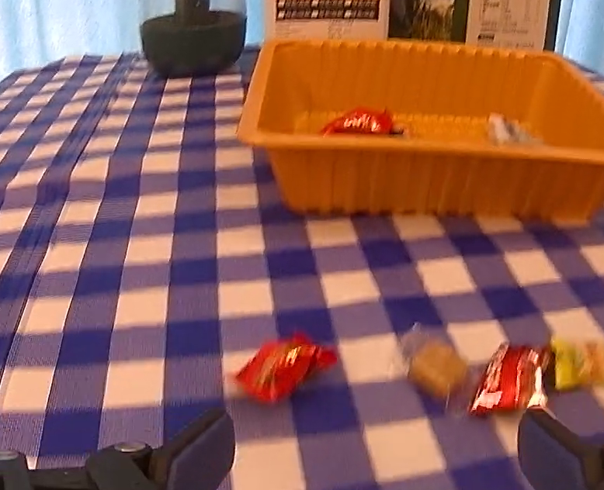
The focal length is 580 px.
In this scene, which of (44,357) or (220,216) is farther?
(220,216)

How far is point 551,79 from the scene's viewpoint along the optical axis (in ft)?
1.525

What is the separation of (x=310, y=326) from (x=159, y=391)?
8.2 cm

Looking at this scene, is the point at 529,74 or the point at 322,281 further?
the point at 529,74

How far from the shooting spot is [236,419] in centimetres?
23.7

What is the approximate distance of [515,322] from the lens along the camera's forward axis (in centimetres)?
28.3

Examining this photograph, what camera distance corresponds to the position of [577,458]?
9.2 centimetres

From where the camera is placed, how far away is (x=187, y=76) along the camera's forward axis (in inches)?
24.62

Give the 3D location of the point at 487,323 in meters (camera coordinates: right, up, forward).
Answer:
(0.095, -0.040, 0.283)

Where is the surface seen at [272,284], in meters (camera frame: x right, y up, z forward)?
(-0.016, -0.021, 0.314)

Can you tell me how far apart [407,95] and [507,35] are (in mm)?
145

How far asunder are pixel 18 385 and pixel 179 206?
0.565 ft

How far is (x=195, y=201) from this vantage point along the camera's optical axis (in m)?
0.387

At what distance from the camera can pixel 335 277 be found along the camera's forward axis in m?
0.316

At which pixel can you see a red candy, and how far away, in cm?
(282, 367), 23.7 cm

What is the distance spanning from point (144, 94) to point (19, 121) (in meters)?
0.135

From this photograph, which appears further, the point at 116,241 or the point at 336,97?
the point at 336,97

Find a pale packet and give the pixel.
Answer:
(510, 132)

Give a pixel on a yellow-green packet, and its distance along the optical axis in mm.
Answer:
[594, 364], 239 mm

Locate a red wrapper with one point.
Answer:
(358, 124)

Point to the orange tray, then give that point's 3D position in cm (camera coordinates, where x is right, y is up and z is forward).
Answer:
(446, 174), at (8.6, 4.4, 34.1)

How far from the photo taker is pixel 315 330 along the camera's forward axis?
283 mm

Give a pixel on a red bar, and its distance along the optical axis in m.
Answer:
[506,378], 0.233 m
